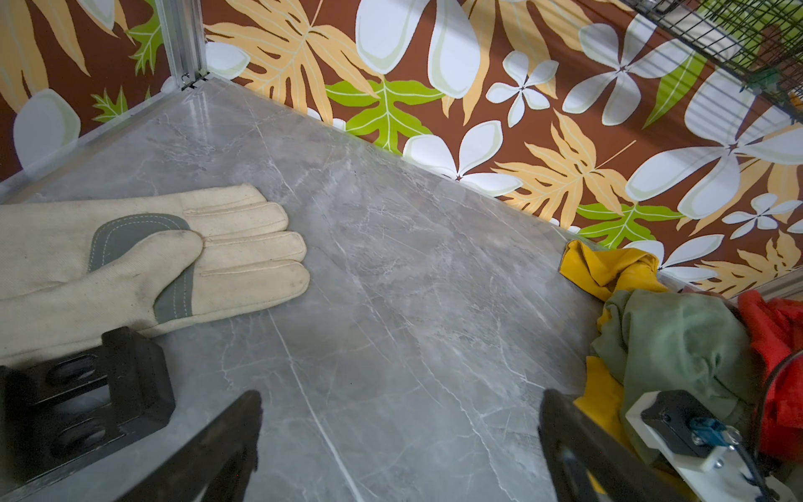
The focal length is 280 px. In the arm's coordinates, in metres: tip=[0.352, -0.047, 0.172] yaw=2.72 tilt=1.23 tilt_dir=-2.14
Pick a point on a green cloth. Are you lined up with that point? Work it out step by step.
Green cloth: at (673, 340)
Where the gripper would land if lowered vertically: (317, 471)
Offset right in the picture ~ 0.340 m
Offset up in the picture ~ 0.103 m
Picture right, in the arm's axes = (cos(yaw), sin(yaw)) = (cos(2.72), sin(2.72)) = (-0.912, 0.409)
Picture up, in the arm's axes = (-sin(yaw), cos(yaw)) = (-0.409, -0.912)
Move = offset right * picture right + offset up * picture up = 0.340 * (-0.912, 0.409) + 0.103 * (-0.409, -0.912) = (-0.352, 0.045) m
Target = tip + move = (0.352, -0.047) + (-0.352, 0.045) = (0.000, -0.002) m
Length of the move = sqrt((-0.352)**2 + 0.045**2) = 0.355 m
Lined up (within 0.02 m)? 0.355 >= 0.02, so no
